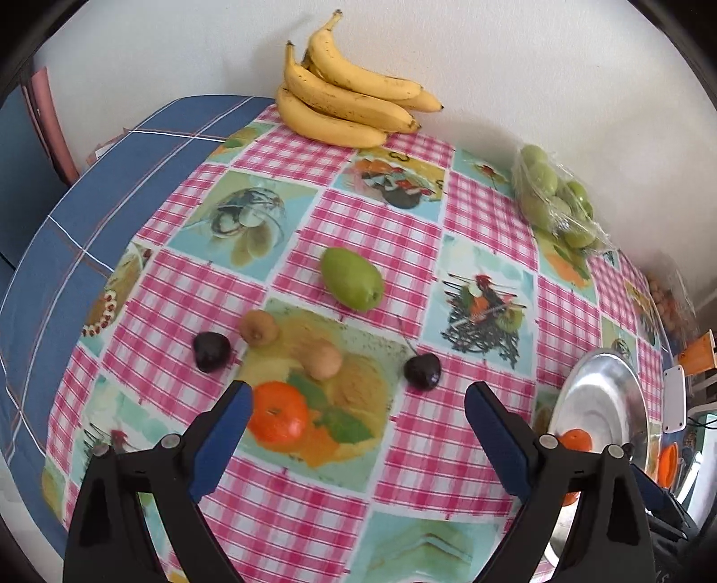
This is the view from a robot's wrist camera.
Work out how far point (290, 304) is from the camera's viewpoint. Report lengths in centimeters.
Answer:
20.9 cm.
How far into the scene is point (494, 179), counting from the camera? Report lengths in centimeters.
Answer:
33.5 cm.
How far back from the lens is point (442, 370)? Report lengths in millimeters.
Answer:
204 mm.
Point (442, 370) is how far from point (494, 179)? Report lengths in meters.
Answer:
0.301 m.
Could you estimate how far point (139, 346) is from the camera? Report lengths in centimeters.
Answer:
17.2 cm.
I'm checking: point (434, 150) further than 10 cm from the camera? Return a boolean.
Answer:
True
